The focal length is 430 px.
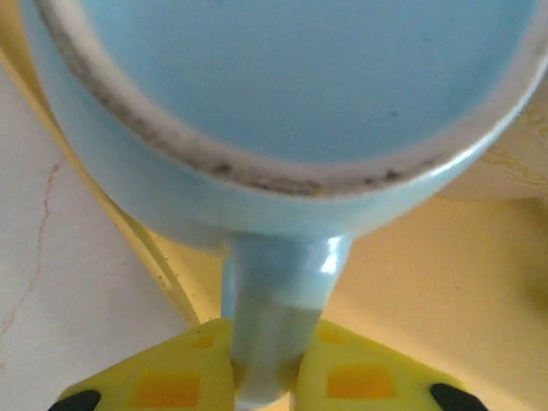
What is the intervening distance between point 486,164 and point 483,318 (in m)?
0.071

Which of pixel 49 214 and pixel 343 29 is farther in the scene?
pixel 49 214

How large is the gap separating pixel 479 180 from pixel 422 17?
9.0cm

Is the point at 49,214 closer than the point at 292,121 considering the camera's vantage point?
No

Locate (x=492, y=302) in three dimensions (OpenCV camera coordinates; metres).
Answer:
(0.080, 0.035, 0.161)

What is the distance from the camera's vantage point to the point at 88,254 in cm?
13.5

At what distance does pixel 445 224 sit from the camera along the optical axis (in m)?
0.158

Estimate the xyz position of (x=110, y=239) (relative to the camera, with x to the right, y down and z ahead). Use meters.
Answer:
(-0.053, 0.011, 0.137)

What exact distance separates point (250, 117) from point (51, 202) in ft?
0.367

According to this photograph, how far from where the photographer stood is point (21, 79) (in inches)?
4.84

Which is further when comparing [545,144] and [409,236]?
[409,236]

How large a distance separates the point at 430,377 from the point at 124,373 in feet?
0.157

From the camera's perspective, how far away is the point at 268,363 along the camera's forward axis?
0.071 m

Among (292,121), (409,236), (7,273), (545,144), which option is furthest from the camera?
(409,236)

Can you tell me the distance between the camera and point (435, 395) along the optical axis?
0.063m

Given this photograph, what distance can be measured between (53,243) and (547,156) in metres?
0.139

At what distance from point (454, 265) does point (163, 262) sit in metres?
0.103

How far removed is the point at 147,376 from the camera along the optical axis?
7.0cm

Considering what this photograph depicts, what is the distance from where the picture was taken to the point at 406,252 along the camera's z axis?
6.08 inches

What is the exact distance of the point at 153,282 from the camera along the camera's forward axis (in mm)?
139

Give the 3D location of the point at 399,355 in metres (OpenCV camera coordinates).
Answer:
(0.021, 0.026, 0.075)

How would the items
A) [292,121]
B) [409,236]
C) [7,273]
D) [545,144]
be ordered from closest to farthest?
[292,121]
[545,144]
[7,273]
[409,236]

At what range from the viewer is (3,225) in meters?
0.130
